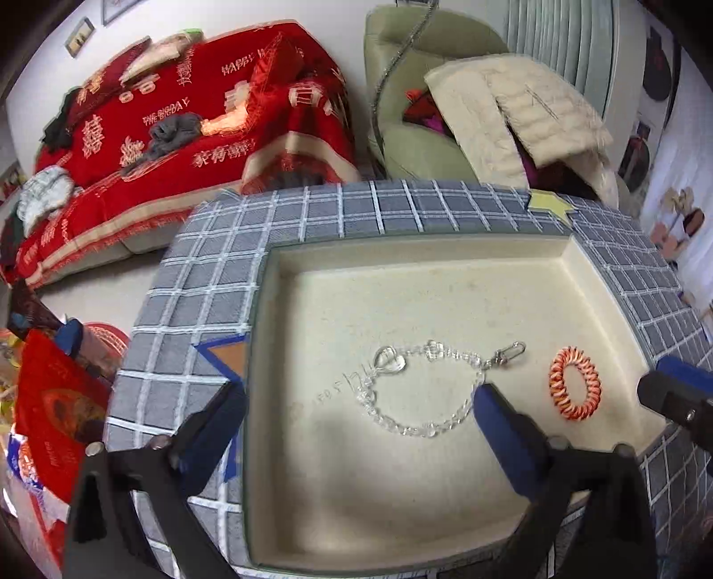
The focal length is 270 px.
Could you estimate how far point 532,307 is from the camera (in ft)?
0.646

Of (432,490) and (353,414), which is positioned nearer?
(432,490)

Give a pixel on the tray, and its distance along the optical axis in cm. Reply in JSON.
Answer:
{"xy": [481, 250], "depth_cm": 21.9}

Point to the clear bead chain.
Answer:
(419, 392)

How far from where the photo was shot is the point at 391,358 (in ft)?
0.572

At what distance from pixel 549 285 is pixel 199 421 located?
27.4 cm

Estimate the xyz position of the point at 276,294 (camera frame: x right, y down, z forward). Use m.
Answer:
(-0.061, -0.008, 0.196)

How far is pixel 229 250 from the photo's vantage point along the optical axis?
250 mm

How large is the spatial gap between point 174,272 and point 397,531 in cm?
28.6

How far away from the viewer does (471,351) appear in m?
0.175

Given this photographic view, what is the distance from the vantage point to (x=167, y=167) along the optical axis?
2.325ft

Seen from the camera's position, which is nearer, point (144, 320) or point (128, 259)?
point (144, 320)

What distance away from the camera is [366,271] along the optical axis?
0.729ft

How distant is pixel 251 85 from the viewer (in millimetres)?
672

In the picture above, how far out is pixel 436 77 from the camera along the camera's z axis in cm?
54.9

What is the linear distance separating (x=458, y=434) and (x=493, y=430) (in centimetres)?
6.5

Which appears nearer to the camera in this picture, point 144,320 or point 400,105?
point 144,320

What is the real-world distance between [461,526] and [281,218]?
12.19 inches

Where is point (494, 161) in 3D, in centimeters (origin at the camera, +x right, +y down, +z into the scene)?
(28.4, -30.2, 47.2)
